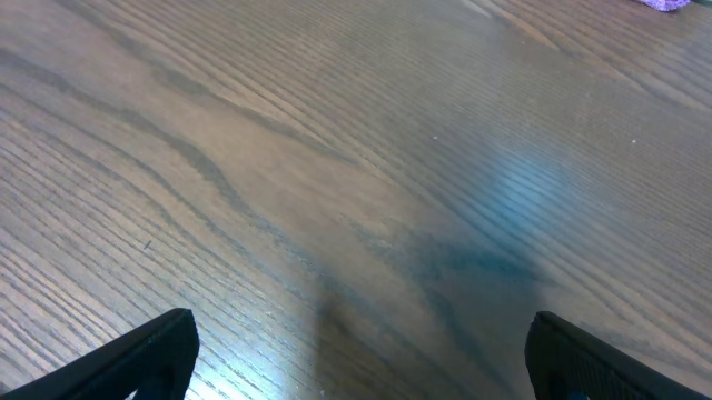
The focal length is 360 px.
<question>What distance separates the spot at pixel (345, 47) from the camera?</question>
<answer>Approximately 27.5cm.</answer>
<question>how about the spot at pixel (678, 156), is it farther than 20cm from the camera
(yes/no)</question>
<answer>Yes.</answer>
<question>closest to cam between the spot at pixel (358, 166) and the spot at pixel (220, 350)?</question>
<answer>It's the spot at pixel (220, 350).</answer>
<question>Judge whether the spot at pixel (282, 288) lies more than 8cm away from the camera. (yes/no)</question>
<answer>Yes.</answer>
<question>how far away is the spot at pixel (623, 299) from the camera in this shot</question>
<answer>21.0cm or so.</answer>
